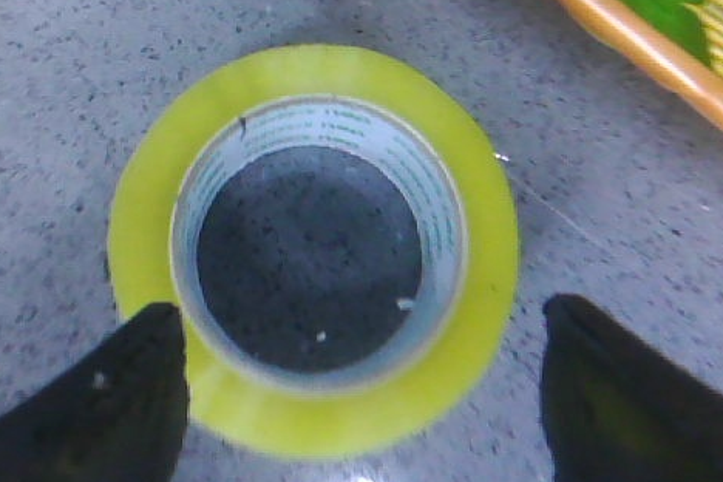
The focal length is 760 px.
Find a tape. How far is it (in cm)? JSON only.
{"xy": [354, 102], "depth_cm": 21.8}
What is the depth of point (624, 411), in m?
0.09
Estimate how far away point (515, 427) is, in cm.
25.1
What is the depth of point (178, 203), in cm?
20.7
